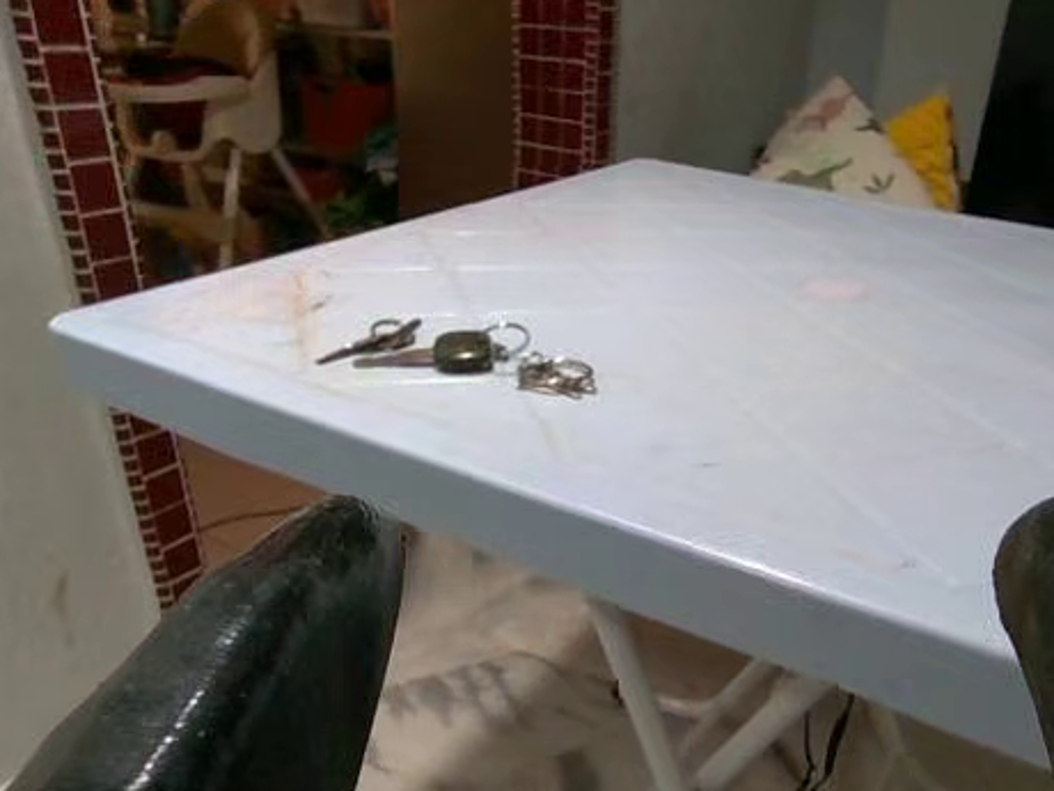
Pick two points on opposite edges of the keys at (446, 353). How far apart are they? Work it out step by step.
Physical size ≈ 6.7 cm
Edge pixels: (388, 353), (507, 353)
Size in the image = 507 - 388 = 119 px
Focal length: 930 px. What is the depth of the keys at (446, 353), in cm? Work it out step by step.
Depth = focal length · physical size / size in the image = 930 · 6.7 / 119 = 52.4 cm
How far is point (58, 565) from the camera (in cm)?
99.3
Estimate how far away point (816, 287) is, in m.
0.71
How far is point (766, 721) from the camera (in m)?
0.67
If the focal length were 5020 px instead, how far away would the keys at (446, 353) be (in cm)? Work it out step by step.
Depth = focal length · physical size / size in the image = 5020 · 6.7 / 119 = 282.6 cm
